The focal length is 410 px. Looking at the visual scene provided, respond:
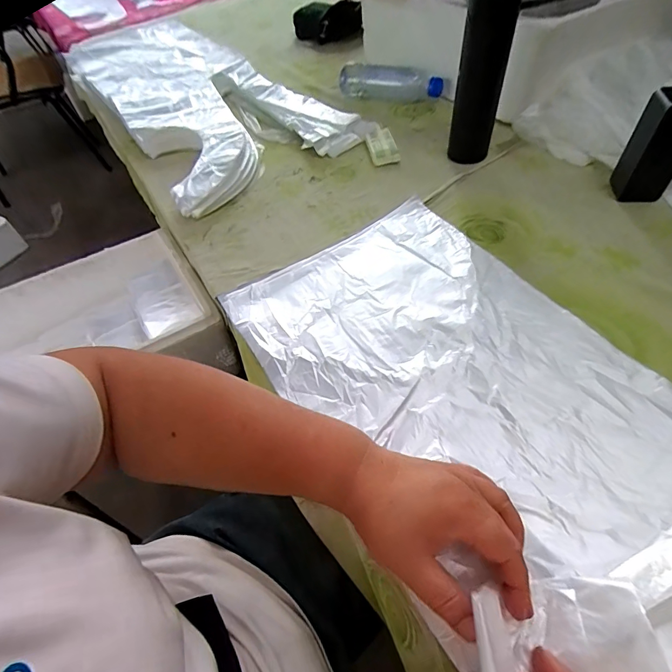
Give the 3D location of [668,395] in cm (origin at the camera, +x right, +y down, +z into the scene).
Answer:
(30.6, 5.5, 37.3)

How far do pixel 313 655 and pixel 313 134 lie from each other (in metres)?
0.73

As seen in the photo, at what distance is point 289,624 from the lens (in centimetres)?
36.0

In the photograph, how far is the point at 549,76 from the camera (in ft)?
2.12

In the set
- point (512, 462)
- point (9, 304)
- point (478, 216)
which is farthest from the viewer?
point (9, 304)

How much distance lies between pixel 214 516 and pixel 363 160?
58.9 cm

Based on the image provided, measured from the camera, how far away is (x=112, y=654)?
0.632ft

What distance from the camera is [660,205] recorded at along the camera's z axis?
0.55 metres

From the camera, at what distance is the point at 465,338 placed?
16.90 inches

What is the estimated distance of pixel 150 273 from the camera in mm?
718

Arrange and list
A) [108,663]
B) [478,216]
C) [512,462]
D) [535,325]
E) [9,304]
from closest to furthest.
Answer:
[108,663]
[512,462]
[535,325]
[478,216]
[9,304]

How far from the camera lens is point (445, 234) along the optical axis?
0.54m

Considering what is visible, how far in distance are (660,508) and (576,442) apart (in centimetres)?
7.1

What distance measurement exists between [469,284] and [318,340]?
7.47 inches

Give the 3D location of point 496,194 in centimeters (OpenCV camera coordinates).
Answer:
(23.6, -20.9, 59.9)

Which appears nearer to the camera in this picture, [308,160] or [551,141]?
[551,141]

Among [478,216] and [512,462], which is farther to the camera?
[478,216]

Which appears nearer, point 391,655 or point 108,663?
point 108,663

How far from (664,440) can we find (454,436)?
0.17 m

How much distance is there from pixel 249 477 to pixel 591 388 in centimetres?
32.4

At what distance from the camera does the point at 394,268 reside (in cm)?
51.0

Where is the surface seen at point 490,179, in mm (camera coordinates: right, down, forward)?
(237, -240, 624)

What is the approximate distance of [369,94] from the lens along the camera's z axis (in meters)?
0.84
